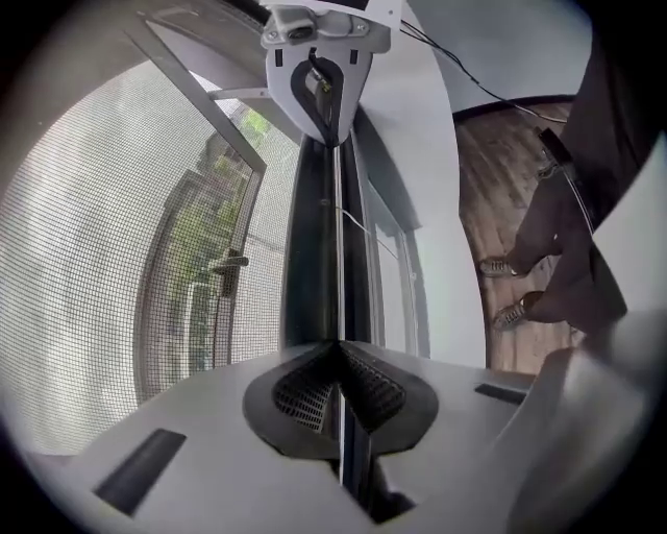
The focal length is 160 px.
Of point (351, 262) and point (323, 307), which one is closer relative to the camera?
point (323, 307)

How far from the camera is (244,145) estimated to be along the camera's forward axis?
38.1 cm

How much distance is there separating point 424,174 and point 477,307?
72.5cm

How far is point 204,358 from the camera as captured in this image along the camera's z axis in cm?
26.6

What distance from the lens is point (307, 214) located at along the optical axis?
5.29 inches

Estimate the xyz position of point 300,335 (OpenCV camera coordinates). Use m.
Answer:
(-0.023, 0.050, 0.107)

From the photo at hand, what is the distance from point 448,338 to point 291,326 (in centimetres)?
95.7

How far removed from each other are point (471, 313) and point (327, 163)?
97.8 cm

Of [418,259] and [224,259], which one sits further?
[418,259]

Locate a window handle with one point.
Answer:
(231, 263)

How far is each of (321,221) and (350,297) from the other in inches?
3.32

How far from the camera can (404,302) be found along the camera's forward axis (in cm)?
84.6

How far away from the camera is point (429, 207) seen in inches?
28.83

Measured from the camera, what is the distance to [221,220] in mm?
348

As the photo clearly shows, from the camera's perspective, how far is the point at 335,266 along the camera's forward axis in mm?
126

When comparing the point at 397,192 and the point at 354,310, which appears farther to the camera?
the point at 397,192

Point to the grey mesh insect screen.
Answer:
(83,261)

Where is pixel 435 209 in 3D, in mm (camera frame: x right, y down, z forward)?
(558, -310, 743)

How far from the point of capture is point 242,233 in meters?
0.392
